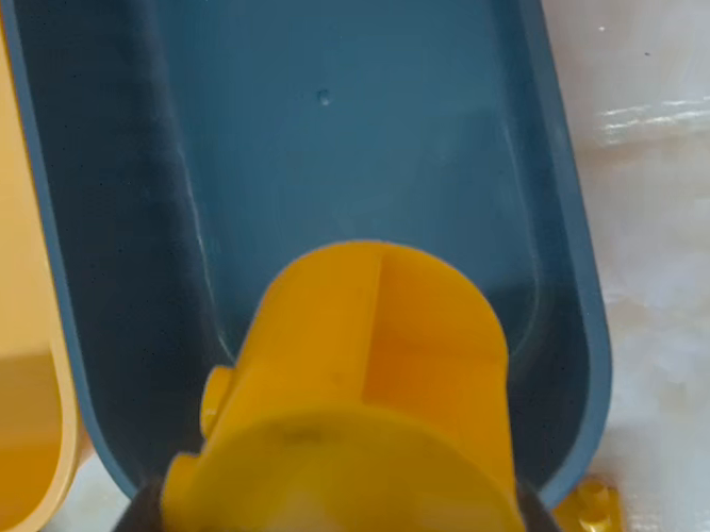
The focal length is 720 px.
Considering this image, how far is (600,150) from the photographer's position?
0.240 m

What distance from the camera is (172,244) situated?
0.279 metres

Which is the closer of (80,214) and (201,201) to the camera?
(80,214)

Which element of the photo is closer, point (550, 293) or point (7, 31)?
point (7, 31)

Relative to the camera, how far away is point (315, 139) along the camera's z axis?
10.38 inches

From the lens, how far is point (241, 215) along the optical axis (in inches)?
10.95

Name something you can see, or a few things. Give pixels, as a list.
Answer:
- rounded yellow lego (366, 378)

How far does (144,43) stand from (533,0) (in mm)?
162

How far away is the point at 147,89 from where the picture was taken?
0.272 metres

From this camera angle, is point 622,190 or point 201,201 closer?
point 622,190

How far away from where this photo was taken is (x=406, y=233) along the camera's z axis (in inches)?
10.31

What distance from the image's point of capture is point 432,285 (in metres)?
0.099

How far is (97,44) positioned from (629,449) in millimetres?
228

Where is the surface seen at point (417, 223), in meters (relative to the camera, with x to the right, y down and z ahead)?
(0.022, -0.016, 0.260)

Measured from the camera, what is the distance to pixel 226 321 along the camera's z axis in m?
0.288

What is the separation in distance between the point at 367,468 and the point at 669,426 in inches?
8.06

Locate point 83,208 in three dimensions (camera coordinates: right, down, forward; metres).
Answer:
(-0.092, -0.020, 0.239)

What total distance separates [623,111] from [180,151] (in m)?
0.164
